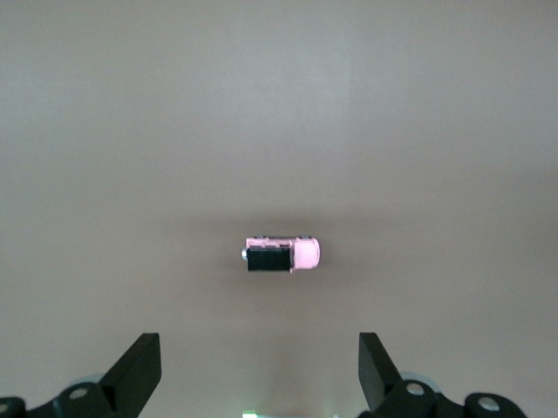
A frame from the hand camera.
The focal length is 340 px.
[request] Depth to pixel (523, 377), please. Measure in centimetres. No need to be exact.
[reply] 64 centimeters
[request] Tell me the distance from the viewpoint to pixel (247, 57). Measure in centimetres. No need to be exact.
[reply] 54 centimeters
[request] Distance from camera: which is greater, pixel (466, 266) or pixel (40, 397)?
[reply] Pixel (40, 397)
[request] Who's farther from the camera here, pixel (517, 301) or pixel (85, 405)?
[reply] Pixel (517, 301)
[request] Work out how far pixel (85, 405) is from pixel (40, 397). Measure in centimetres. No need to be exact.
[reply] 81 centimeters
